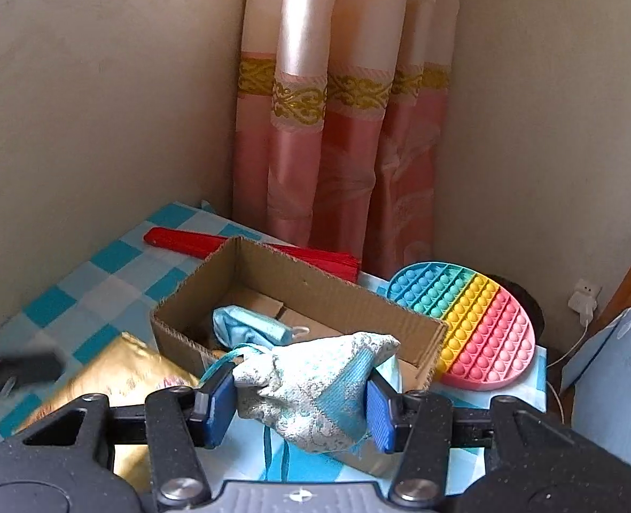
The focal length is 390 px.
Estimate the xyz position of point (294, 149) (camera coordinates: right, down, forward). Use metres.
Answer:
(-0.029, -0.147, 0.535)

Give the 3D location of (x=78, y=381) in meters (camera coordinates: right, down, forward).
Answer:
(-0.179, 0.093, 0.252)

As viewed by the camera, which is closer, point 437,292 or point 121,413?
point 121,413

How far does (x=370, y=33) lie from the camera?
498 mm

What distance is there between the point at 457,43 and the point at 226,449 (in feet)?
3.325

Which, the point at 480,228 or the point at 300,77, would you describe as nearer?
the point at 300,77

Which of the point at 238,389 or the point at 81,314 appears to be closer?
the point at 238,389

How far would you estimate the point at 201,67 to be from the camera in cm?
52.4

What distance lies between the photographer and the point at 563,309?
42.15 inches

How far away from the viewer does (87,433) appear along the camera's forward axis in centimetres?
6.6

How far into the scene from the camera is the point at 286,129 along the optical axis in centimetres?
51.8

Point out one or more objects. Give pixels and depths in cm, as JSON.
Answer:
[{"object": "patterned blue pouch", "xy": [314, 396], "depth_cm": 11.7}]

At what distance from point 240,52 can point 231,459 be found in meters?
0.587

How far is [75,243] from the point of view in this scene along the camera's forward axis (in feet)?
1.414

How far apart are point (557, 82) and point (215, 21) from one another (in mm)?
817

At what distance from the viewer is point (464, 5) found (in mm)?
812

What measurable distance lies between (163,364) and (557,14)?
108.4 centimetres

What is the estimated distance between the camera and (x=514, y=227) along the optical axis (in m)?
1.040
